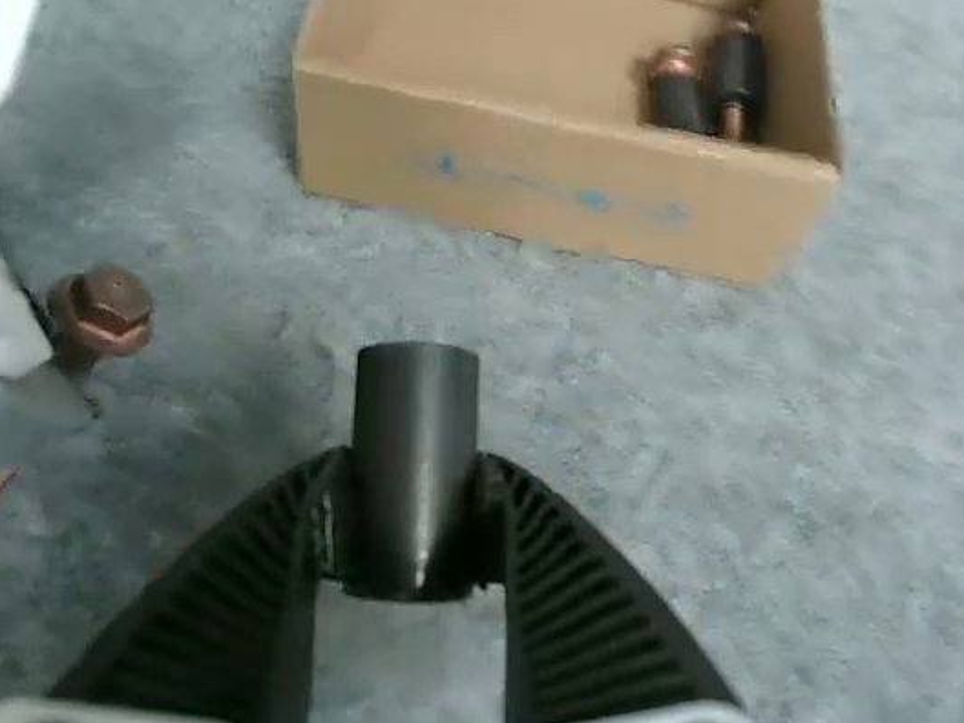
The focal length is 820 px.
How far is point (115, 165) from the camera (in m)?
0.26
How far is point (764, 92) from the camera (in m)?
0.29
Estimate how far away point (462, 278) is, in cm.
25.1
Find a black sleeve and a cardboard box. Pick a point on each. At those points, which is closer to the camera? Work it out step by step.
Black sleeve: pixel (413, 429), depth: about 11.4 cm
Cardboard box: pixel (544, 190), depth: about 24.2 cm
Compare the depths: 11.4 < 24.2
Closer to the camera: black sleeve
